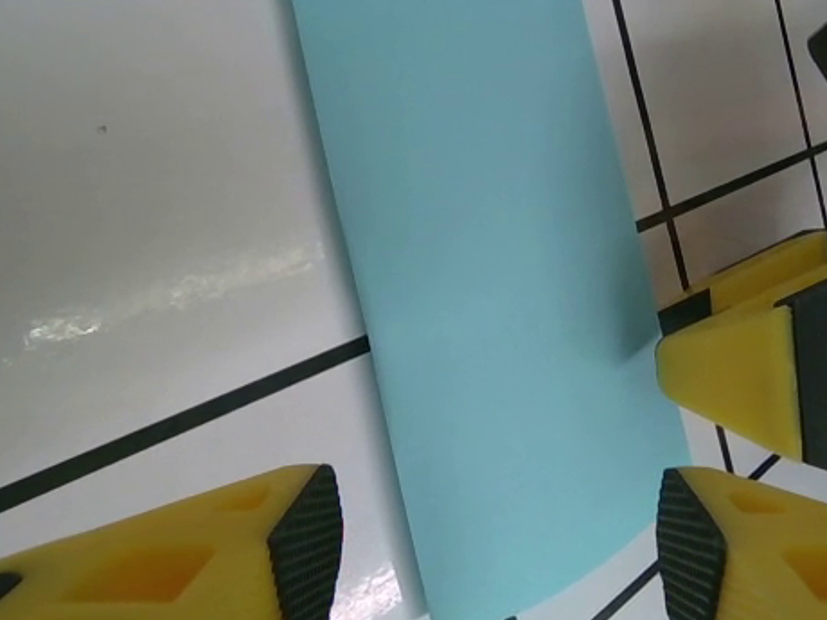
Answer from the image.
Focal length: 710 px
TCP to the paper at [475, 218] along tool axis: 9.8 cm
